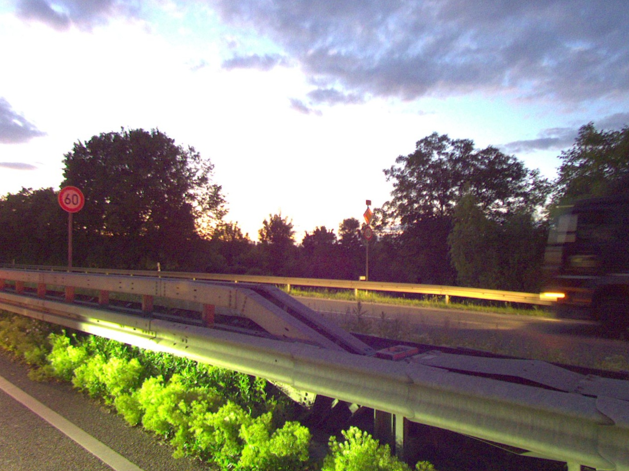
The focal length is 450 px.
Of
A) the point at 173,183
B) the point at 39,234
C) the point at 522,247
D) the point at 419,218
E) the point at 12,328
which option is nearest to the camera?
the point at 12,328

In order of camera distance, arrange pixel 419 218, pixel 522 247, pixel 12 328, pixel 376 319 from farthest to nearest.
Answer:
1. pixel 419 218
2. pixel 522 247
3. pixel 376 319
4. pixel 12 328

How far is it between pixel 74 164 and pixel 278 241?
19.0 m

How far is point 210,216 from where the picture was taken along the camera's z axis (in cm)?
3757

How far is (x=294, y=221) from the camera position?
42336 mm

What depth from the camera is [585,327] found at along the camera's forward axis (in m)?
11.0

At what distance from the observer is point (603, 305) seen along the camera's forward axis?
368 inches

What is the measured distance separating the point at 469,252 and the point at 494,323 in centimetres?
921

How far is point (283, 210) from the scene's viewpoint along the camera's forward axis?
146 ft

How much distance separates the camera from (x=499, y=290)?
17.5 m

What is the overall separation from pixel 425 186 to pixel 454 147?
3514mm

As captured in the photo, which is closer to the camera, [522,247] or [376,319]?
[376,319]

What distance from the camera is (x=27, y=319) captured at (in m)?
7.66

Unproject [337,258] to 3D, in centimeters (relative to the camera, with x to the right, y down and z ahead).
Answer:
(207, 206, 4016)

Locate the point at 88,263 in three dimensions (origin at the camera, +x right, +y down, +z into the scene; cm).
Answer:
(-2040, 242, 4025)

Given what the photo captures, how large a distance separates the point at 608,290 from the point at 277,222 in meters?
34.2

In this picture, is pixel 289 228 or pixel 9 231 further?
pixel 9 231

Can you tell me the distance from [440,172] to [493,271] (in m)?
19.3

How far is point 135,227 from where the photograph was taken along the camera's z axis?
3334cm

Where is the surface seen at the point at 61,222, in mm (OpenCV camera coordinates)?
(-24001, -1170, 42324)

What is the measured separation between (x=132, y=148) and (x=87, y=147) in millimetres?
6579

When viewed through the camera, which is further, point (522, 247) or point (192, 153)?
point (192, 153)

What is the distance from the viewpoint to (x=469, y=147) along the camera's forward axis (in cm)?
3318
